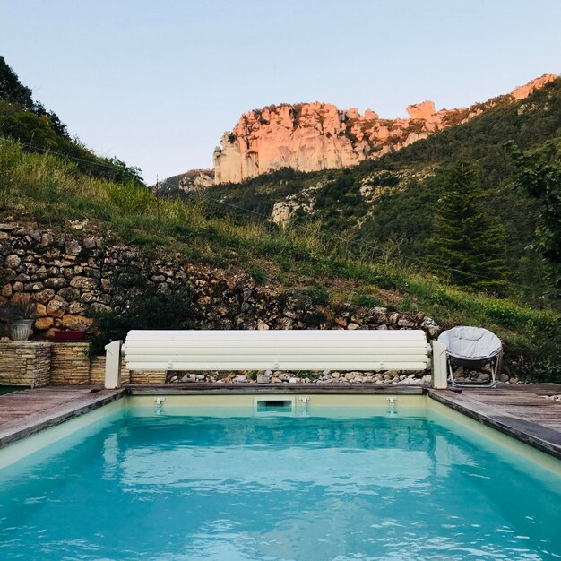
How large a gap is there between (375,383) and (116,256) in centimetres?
397

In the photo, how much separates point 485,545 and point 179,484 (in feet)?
5.68

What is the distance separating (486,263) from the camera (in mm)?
21719

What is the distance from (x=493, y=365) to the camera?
22.6 ft

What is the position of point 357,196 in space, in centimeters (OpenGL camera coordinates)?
(507, 555, -3697)

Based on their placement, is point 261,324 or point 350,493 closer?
point 350,493

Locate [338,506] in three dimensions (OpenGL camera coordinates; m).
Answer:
(0.30, -1.17, -2.88)

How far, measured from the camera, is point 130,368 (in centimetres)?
594

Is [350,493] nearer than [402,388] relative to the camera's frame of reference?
Yes

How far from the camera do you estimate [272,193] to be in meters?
45.1

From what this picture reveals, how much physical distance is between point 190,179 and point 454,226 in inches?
1748

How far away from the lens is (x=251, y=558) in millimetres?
2225

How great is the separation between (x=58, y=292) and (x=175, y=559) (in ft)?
19.6

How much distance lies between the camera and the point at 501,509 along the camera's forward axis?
2.88m

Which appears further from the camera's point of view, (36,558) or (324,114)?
(324,114)

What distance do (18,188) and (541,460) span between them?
27.8 ft

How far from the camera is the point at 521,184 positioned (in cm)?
601

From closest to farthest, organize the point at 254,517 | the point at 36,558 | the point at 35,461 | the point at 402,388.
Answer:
the point at 36,558
the point at 254,517
the point at 35,461
the point at 402,388

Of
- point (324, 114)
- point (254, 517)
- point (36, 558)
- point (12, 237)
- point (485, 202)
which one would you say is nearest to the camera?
point (36, 558)

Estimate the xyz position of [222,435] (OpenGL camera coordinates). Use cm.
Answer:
(-49, -132, -476)

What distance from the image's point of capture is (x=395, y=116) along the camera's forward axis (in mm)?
73875

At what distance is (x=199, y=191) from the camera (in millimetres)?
11461

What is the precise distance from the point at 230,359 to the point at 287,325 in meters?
2.33
